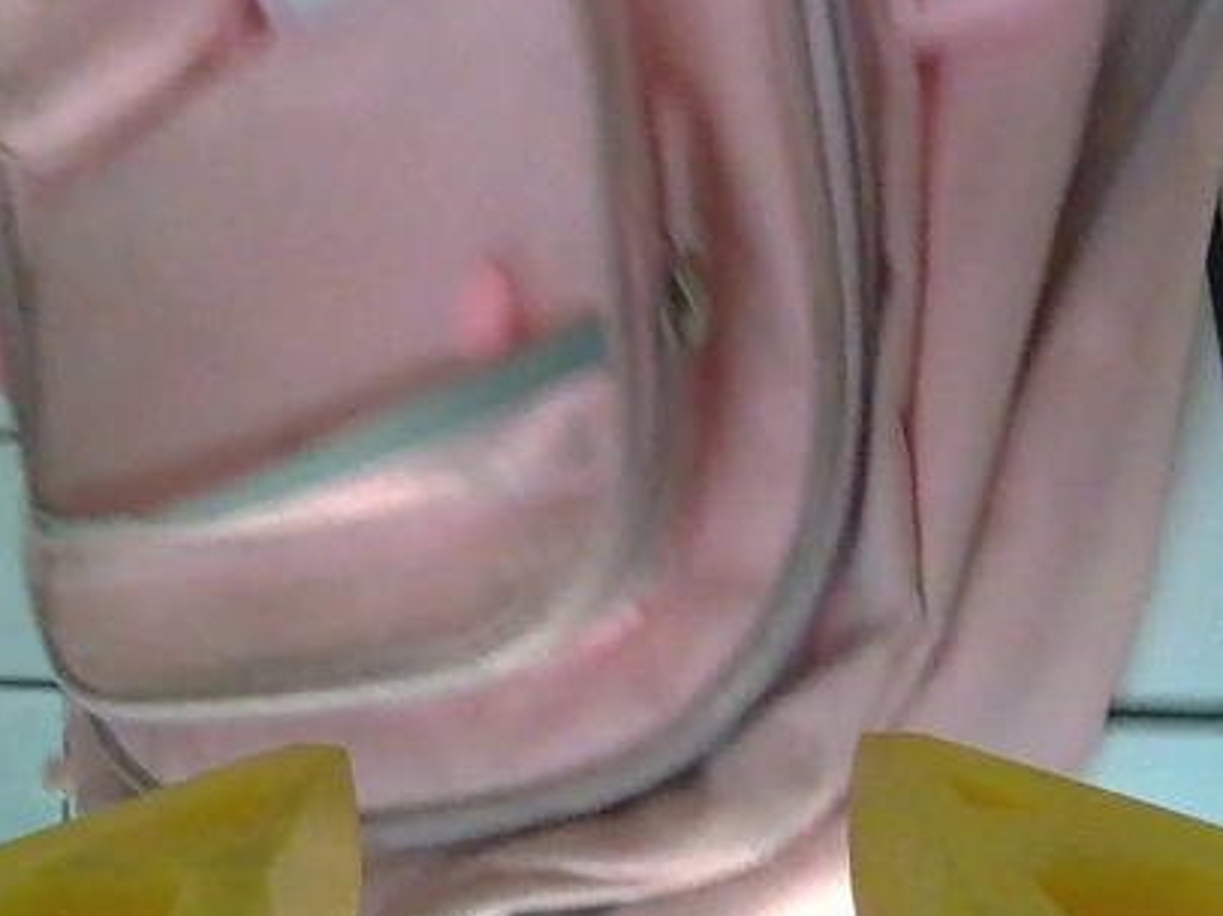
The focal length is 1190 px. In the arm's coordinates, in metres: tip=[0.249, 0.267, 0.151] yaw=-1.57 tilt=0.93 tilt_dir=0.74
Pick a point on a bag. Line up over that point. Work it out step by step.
Bag: at (609, 100)
Going straight down, the gripper lands at: (1163, 675)
Gap right in the image ≈ -0.062 m
Gap up in the image ≈ 0.099 m
Image right, in the arm's axes = (cos(yaw), sin(yaw)) = (cos(-1.57), sin(-1.57)) = (0.001, -1.000)
Image up, in the arm's axes = (-sin(yaw), cos(yaw)) = (1.000, 0.001)
Move = gap right × image right + gap up × image up = -0.062 × (0.001, -1.000) + 0.099 × (1.000, 0.001) = (0.099, 0.062) m
Goal = tip + move = (0.249, 0.267) + (0.099, 0.062) = (0.348, 0.329) m
Length of the move = √(0.099² + 0.062²) = 0.117 m
Already lined up (within 0.02 m)? 0.117 ≥ 0.02, so no
